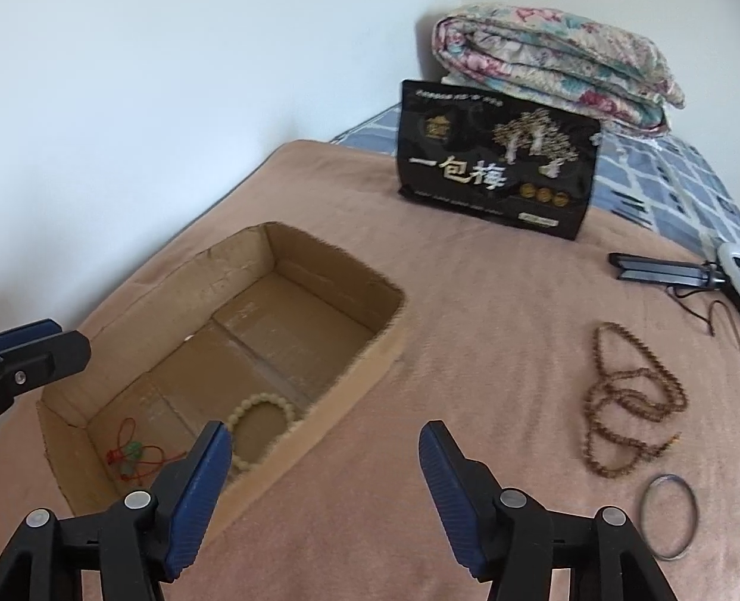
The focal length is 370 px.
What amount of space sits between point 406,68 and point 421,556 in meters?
1.057

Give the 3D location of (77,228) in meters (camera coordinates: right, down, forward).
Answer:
(-0.322, -0.090, 0.311)

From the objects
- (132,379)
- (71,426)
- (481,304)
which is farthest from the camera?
(481,304)

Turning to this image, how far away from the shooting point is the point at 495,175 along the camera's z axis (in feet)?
1.277

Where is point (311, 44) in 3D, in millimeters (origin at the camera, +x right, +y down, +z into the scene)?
(-89, -466, 540)

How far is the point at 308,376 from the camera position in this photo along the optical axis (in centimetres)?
27.0

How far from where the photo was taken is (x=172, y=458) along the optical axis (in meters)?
0.219

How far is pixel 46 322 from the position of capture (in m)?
0.136

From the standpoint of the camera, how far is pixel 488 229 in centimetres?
41.2

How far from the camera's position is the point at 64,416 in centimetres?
21.2

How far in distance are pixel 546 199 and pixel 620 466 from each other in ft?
0.943

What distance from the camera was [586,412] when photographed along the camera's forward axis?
242 mm

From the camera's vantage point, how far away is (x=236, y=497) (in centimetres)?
17.1

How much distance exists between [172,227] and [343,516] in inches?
16.43

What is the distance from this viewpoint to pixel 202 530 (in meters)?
0.072

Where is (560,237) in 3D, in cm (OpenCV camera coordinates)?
(23.3, -8.0, 40.1)

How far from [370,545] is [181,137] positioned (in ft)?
1.601

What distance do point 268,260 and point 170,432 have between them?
184 millimetres

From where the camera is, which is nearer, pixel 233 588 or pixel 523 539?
pixel 523 539

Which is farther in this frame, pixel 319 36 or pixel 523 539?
pixel 319 36

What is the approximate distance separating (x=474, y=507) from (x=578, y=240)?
422 mm

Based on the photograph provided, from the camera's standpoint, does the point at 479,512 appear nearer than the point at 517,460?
Yes

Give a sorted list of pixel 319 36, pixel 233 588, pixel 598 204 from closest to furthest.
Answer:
pixel 233 588 → pixel 598 204 → pixel 319 36
